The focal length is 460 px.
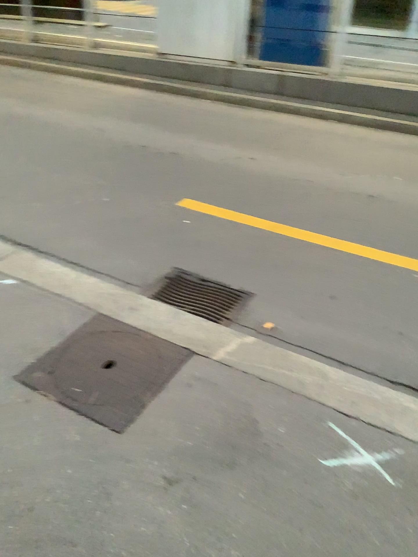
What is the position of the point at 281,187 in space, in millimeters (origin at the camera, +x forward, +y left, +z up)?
(3979, -627, 736)

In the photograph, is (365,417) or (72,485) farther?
(365,417)

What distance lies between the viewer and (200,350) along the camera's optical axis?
6.72 feet

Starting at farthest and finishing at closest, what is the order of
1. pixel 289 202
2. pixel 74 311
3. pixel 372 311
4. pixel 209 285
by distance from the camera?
pixel 289 202 → pixel 209 285 → pixel 372 311 → pixel 74 311

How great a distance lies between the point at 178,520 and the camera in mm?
1357

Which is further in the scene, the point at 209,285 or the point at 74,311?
the point at 209,285

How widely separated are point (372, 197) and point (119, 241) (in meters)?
2.17

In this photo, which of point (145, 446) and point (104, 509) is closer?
point (104, 509)

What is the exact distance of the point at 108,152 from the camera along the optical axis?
4.50m

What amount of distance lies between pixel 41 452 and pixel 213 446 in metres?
0.57

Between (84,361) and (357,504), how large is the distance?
1162mm

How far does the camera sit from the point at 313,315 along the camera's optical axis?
2.47m

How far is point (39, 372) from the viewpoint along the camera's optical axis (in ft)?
6.15

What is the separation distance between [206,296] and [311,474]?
1.24 meters

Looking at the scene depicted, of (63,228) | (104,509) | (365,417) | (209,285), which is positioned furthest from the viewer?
(63,228)

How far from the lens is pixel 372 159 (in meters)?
4.70

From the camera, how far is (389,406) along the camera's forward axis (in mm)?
1833

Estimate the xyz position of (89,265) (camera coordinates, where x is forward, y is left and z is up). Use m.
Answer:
(2.76, 0.71, 0.04)

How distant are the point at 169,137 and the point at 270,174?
1302 millimetres

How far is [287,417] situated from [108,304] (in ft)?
3.44

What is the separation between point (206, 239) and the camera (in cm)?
313

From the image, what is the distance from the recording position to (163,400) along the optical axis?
5.82ft

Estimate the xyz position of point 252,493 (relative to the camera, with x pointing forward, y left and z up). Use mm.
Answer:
(1453, -140, -698)
